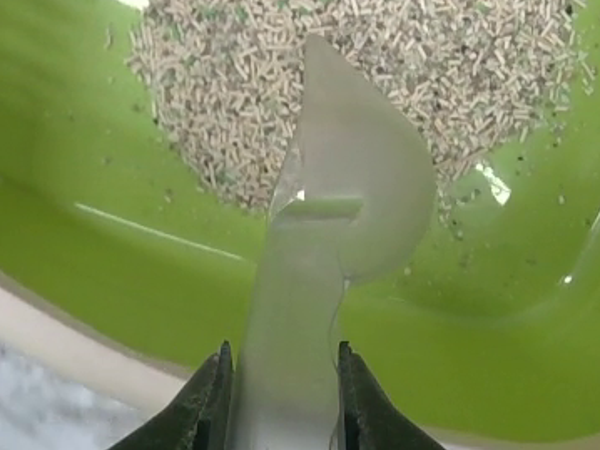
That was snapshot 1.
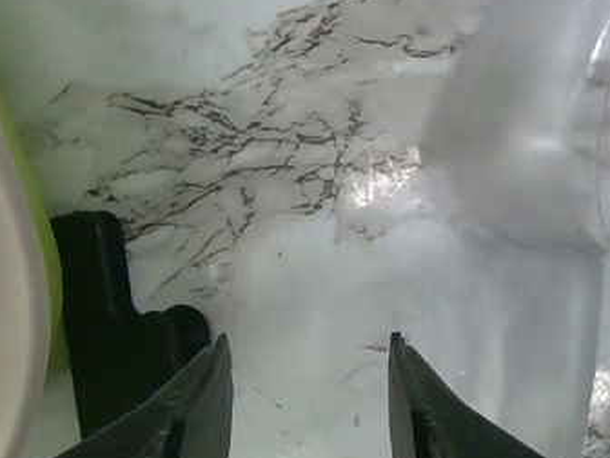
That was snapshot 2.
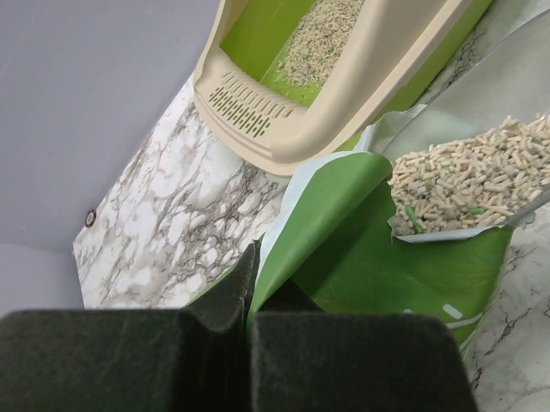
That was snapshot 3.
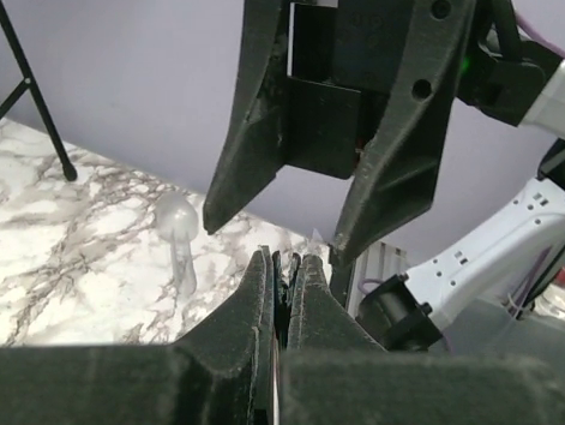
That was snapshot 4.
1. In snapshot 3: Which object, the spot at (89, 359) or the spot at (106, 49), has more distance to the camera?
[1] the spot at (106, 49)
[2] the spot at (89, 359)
1
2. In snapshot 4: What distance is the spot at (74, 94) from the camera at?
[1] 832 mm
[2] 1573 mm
1
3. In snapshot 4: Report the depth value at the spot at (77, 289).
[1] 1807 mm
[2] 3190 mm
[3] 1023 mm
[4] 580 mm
4
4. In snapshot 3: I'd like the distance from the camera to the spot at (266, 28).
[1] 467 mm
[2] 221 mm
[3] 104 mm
1
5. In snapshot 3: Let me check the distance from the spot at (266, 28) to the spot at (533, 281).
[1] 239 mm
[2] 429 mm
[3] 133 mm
2
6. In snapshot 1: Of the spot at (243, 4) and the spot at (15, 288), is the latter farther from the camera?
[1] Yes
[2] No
2
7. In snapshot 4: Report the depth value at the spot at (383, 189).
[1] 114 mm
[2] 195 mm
2
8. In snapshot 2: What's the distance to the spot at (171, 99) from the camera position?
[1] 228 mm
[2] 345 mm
1
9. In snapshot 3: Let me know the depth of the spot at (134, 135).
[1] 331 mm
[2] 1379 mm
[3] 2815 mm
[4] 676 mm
4
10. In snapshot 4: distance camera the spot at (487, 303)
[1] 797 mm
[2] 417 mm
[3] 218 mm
1
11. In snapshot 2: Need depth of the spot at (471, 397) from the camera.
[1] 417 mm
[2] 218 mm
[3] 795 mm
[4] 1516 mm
2
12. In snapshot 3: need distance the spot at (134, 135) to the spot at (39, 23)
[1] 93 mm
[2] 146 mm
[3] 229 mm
3
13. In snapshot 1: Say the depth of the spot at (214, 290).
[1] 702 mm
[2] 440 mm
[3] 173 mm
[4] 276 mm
4
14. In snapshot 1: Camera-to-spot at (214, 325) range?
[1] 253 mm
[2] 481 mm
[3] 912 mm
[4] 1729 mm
1
